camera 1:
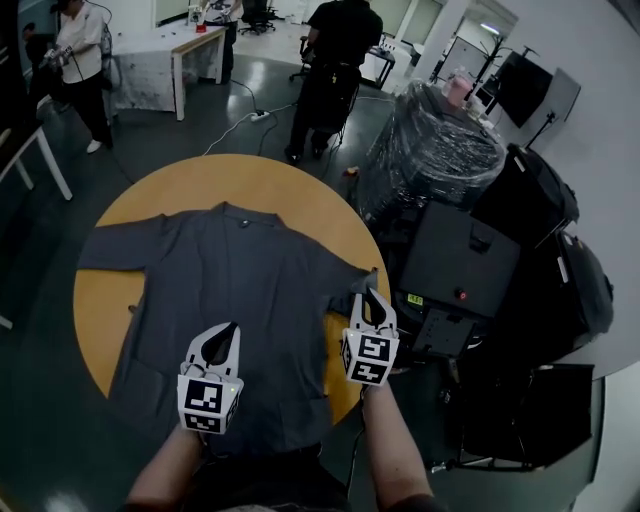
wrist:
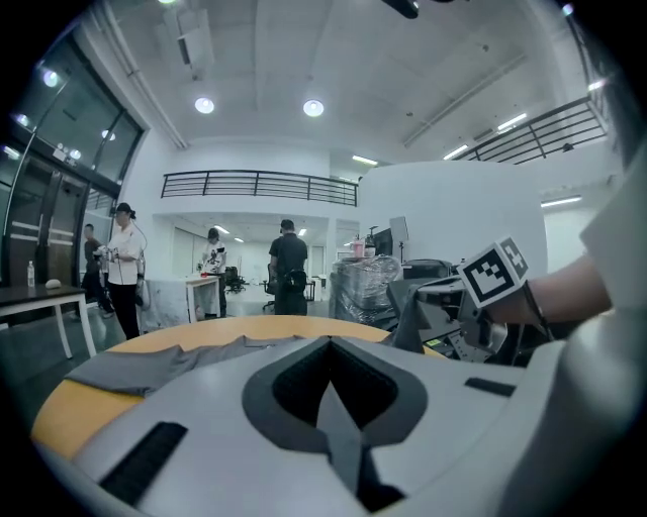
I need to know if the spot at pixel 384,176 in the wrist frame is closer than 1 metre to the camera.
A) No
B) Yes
A)
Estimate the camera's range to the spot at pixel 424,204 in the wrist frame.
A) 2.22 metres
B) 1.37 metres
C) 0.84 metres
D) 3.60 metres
A)
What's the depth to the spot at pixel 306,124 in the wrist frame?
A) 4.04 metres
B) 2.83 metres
A)
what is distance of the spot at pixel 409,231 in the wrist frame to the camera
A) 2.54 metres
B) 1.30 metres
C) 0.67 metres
A)
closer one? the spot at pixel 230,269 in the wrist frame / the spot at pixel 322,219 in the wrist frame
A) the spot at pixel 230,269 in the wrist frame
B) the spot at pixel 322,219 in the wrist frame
B)
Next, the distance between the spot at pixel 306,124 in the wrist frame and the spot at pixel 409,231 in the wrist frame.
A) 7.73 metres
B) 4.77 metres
B)
